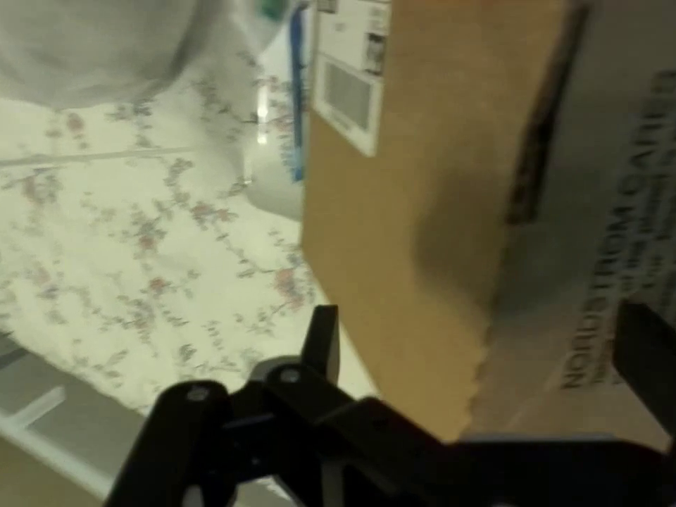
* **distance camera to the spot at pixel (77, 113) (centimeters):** 57.0
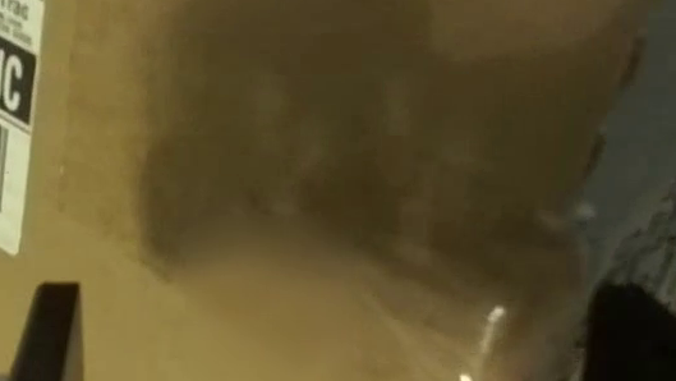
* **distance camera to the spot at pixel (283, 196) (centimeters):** 17.1
